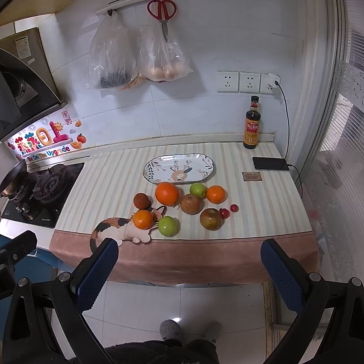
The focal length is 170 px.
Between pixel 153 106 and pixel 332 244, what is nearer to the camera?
pixel 332 244

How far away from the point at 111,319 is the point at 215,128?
4.663ft

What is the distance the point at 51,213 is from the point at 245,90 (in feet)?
3.27

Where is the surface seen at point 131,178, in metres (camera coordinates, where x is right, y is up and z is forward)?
(-0.207, 0.016, 0.700)

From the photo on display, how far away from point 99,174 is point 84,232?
29.8 cm

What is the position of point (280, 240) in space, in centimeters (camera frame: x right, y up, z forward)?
(29.5, -17.5, 44.2)

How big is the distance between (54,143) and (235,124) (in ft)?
3.33

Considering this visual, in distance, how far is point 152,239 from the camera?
1.659 feet

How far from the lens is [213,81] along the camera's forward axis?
0.58 m

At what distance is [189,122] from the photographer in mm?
736

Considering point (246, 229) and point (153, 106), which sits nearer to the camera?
point (246, 229)

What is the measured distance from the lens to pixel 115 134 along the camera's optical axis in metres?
0.79

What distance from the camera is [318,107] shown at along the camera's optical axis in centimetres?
44.7

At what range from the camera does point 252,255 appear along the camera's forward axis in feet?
1.41

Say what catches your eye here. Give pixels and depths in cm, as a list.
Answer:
- flowery plate [153,171]: 69.9 cm
- worktop [100,195]: 65.7 cm

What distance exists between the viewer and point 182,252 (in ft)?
1.53

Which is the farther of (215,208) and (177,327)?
(177,327)

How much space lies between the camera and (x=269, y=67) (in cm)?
49.9
